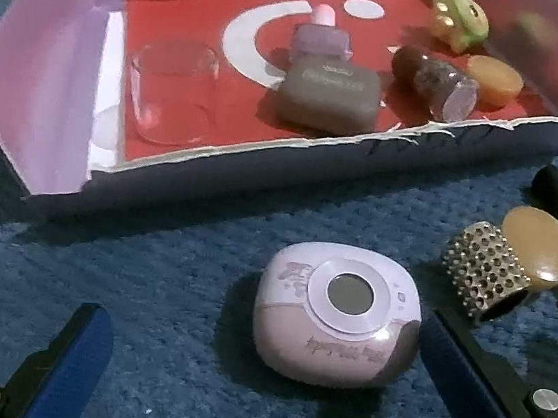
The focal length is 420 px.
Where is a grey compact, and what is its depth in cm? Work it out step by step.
Pixel: (329, 94)
Opposite edges: (283, 81), (378, 109)
Size in the image = √((378 - 283)² + (109 - 81)²) = 99 px
Physical size ≈ 4.6 cm
Depth = focal length · physical size / size in the image = 420 · 4.6 / 99 = 19.5 cm
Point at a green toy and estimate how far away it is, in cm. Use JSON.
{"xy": [459, 22], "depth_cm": 24.8}
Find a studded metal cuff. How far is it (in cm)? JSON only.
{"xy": [486, 272], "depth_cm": 12.5}
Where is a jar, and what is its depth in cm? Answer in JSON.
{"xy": [438, 80], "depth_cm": 19.8}
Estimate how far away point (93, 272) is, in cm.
14.2
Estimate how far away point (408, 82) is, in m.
0.22
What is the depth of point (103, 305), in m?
0.13
